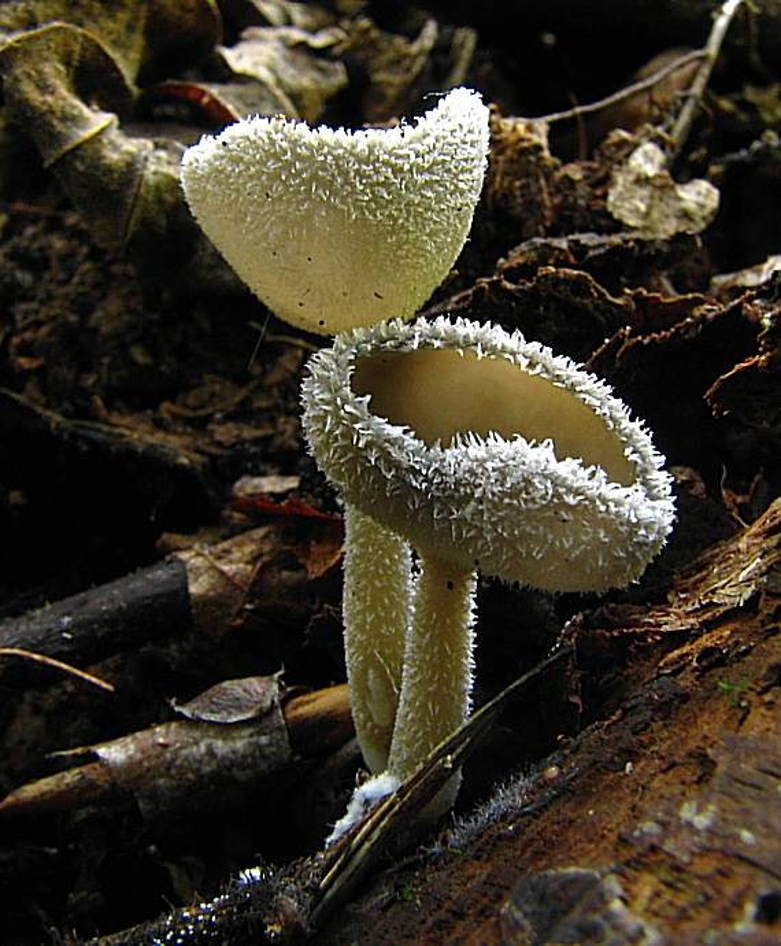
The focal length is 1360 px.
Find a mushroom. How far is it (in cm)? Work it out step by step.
Location: (340, 280)
Edge pixels: (335, 132), (384, 768)
Size in the image = √((384 − 335)² + (768 − 132)²) = 638 px
True size ≈ 4.2 cm
Depth = focal length × true size / size in the image = 1360 × 4.2 / 638 = 9.0 cm
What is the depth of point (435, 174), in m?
0.09
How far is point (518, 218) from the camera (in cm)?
13.0
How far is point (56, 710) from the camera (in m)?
0.12
